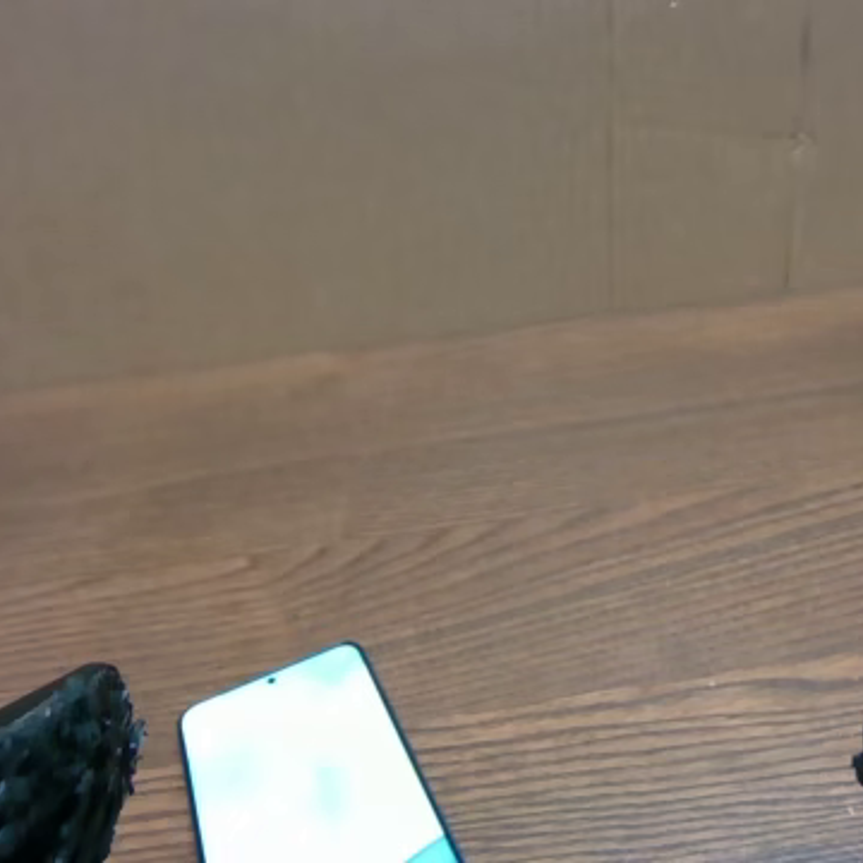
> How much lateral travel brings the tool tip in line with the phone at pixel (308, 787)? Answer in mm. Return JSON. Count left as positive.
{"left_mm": 71}
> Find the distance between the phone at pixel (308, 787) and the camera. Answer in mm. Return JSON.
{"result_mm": 267}
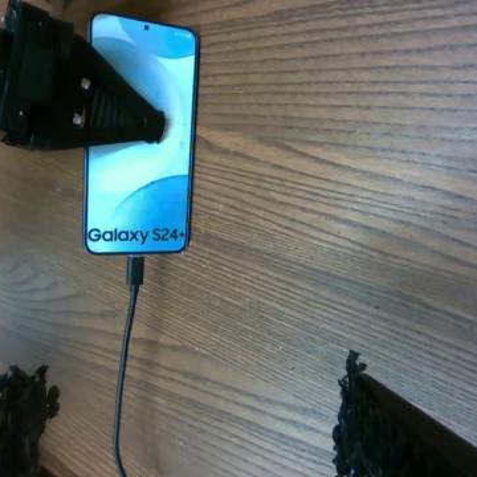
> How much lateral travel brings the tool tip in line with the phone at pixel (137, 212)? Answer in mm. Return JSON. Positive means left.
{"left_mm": 44}
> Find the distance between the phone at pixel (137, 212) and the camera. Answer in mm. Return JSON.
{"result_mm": 307}
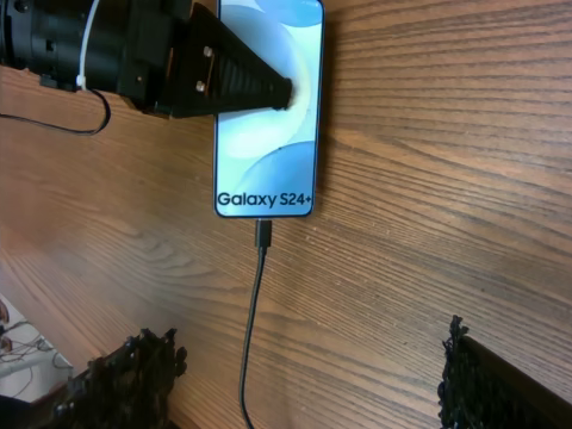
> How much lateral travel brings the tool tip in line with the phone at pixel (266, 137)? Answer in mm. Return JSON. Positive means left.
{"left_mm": 34}
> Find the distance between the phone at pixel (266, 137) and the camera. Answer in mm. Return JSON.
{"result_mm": 275}
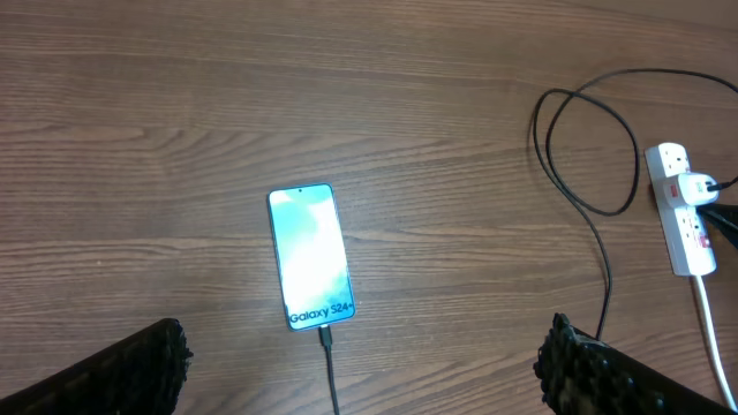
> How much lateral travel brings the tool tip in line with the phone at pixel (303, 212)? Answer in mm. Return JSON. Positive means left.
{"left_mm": 75}
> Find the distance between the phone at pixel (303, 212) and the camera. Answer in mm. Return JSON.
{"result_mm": 429}
